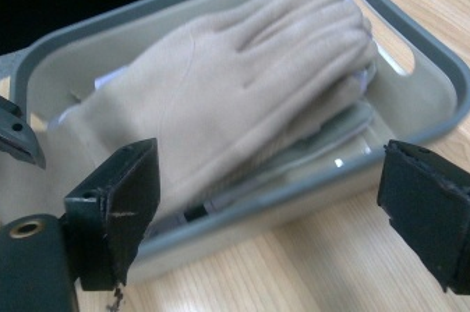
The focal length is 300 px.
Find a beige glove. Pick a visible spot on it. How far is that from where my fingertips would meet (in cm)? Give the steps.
Where the fingertips would meet: pixel (263, 162), depth ~ 11.2 cm
Beige glove: pixel (214, 92), depth ~ 16.5 cm
Ahead = object depth - fingertip depth = 16.5 - 11.2 = 5.3 cm
Right of the fingertips ~ -2.3 cm
Down from the fingertips ~ -3.5 cm
Total distance = sqrt(ahead**2 + right**2 + down**2) = sqrt(5.3**2 + (-2.3)**2 + (-3.5)**2) = 6.8 cm
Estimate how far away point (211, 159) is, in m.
0.166
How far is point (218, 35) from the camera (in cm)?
17.3
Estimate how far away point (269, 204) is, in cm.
14.8
